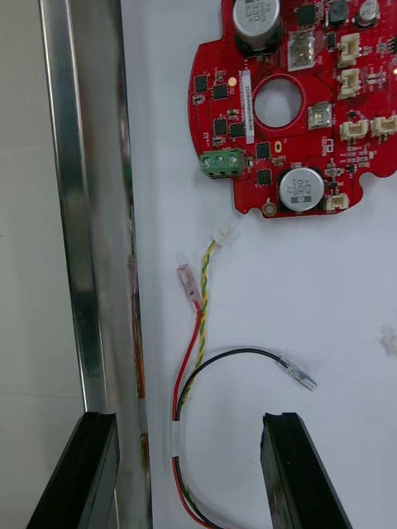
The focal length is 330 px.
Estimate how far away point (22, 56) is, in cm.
14.3
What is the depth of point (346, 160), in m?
0.127
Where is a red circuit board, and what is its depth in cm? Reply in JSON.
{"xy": [341, 168], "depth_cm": 12.8}
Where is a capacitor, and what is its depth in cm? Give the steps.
Position in the image: (255, 25)
Edges: (234, 25), (278, 25)
Apparent size = 278 - 234 = 44 px
Real size ~ 1.5 cm
Depth = focal length * real size / apparent size = 330 * 1.5 / 44 = 11.2 cm
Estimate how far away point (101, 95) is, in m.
0.127
